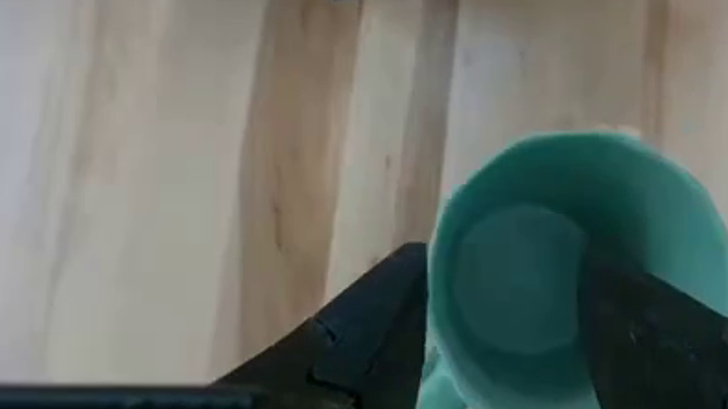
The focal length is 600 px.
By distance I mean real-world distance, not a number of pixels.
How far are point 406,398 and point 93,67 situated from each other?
0.808 feet

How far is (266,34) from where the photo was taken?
0.274 metres

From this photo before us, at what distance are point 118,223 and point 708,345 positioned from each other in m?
0.250

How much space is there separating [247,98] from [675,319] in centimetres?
22.8

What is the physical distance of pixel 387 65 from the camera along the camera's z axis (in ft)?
0.879

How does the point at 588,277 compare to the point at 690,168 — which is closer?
the point at 588,277

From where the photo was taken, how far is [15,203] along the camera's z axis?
27.5 centimetres

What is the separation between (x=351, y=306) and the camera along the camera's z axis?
80mm

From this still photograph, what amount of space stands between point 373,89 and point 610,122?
0.109m

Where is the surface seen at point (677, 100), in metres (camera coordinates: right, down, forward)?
(0.144, -0.048, 0.255)

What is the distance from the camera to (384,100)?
0.266 meters

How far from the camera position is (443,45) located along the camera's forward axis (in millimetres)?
267

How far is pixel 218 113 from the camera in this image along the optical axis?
0.272 metres

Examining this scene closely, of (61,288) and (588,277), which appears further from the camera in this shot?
(61,288)

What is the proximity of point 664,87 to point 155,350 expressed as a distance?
0.249 m

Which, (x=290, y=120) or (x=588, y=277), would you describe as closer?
(x=588, y=277)

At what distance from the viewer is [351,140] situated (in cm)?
26.6

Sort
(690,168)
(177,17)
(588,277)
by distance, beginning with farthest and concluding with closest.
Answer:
1. (177,17)
2. (690,168)
3. (588,277)

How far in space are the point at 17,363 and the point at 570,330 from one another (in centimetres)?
22.3

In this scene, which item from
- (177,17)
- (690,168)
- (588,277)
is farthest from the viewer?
(177,17)

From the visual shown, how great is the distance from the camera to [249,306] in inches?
10.31

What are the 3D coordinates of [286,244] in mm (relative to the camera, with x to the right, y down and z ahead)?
(-32, 16, 264)

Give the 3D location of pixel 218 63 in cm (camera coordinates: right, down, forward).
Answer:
(-6.4, -6.3, 27.4)
